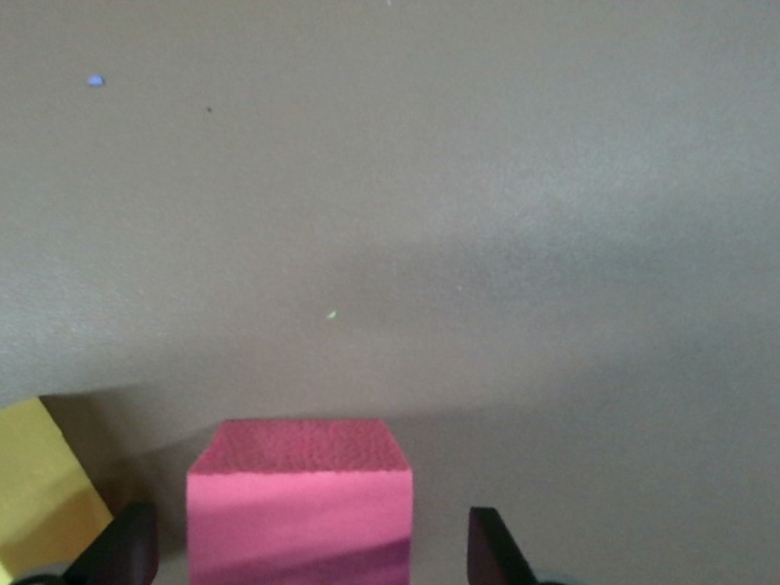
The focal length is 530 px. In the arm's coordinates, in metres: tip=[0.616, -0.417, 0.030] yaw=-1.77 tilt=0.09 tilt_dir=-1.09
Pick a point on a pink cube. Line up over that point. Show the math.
Pink cube: pixel (299, 541)
Going straight down, the gripper lands at: (313, 534)
Gap right in the image ~ -0.004 m
Gap up in the image ~ 0.008 m
Image right, in the arm's axes = (cos(yaw), sin(yaw)) = (cos(-1.77), sin(-1.77)) = (-0.198, -0.980)
Image up, in the arm's axes = (-sin(yaw), cos(yaw)) = (0.980, -0.198)
Move = gap right * image right + gap up * image up = -0.004 * (-0.198, -0.980) + 0.008 * (0.980, -0.198) = (0.009, 0.002) m
Target = tip + move = (0.616, -0.417) + (0.009, 0.002) = (0.625, -0.415) m
Distance to move = sqrt(0.009**2 + 0.002**2) = 0.009 m
Lined up already (within 0.02 m)? 0.009 < 0.02, so yes
